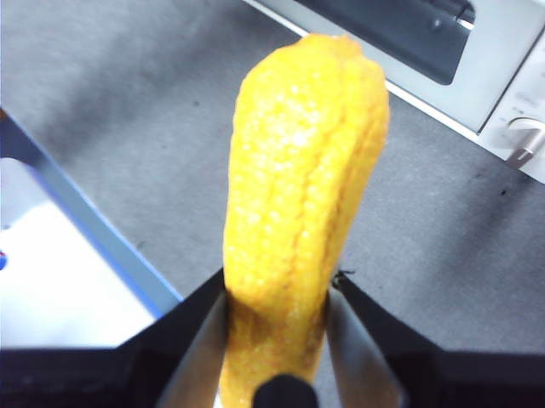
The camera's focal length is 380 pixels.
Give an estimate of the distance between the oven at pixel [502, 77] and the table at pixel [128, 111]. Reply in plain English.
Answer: My estimate is 36.3 centimeters.
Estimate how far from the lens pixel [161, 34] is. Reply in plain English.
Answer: I'd say 44.7 centimeters.
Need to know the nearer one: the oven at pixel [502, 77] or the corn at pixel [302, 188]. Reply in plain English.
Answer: Closer: the corn
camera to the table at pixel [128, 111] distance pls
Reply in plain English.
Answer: 43.0 centimeters.
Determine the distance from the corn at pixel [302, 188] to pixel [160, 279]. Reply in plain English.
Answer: Around 31.9 centimeters, point to point.
